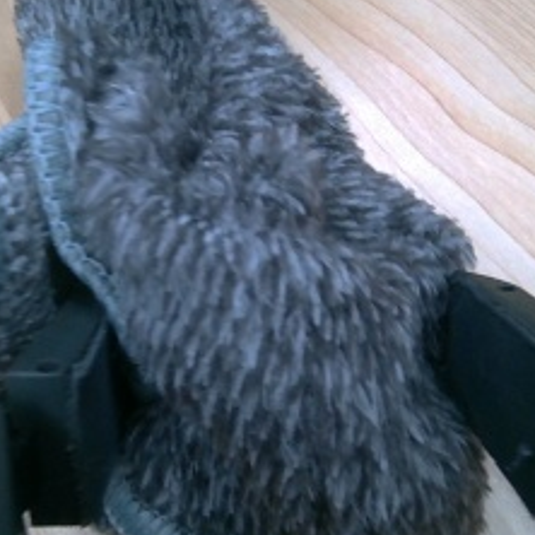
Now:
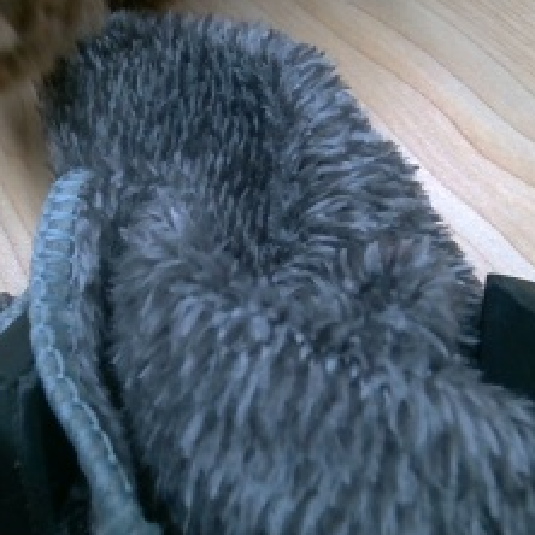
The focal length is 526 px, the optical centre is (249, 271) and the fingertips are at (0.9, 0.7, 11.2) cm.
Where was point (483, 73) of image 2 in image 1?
[467, 53]
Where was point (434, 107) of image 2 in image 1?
[420, 85]
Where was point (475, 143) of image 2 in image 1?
[457, 119]
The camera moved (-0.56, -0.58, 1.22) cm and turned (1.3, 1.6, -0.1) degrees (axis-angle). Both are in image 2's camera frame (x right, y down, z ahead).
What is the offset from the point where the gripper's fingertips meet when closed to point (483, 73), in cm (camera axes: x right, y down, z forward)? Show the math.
Match in image 1: (467, 53)
Lens distortion: small
Corrected for the turn = (467, 53) rotated by (-1.3, -1.6, 0.1) degrees = (448, 70)
Parallax in x = 448 - 483 = -35 px
Pixels from centre = 448 - 249 = 199 px
Depth = (focal length · move right - pixels from centre · move ahead) / parallax = (526 · (-0.56) - 199 · 1.22) / (-35) = (-294.56 - 242.78) / (-35) = -537.34 / (-35) = 15.4 cm
Right of the camera = (x - centre x) · depth / focal length = (483 - 249) · 15.4 / 526 = 6.9 cm
Down from the camera = (y - centre y) · depth / focal length = (73 - 271) · 15.4 / 526 = -5.8 cm
From the fingertips = (right, down, depth) - fingertips = (6.9, -5.8, 15.4) - (0.9, 0.7, 11.2) = (6.0, -6.5, 4.2) cm
Between the fingers? no
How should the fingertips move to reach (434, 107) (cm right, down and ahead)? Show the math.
Match in image 1: (420, 85)
Lens distortion: small
Corrected for the turn = (420, 85) rotated by (-1.3, -1.6, 0.1) degrees = (403, 100)
Parallax in x = 403 - 434 = -31 px
Pixels from centre = 403 - 249 = 154 px
Depth = (focal length · move right - pixels from centre · move ahead) / parallax = (526 · (-0.56) - 154 · 1.22) / (-31) = (-294.56 - 187.88) / (-31) = -482.44 / (-31) = 15.6 cm
Right of the camera = (x - centre x) · depth / focal length = (434 - 249) · 15.6 / 526 = 5.5 cm
Down from the camera = (y - centre y) · depth / focal length = (107 - 271) · 15.6 / 526 = -4.9 cm
From the fingertips = (right, down, depth) - fingertips = (5.5, -4.9, 15.6) - (0.9, 0.7, 11.2) = (4.6, -5.6, 4.4) cm
Between the fingers? no
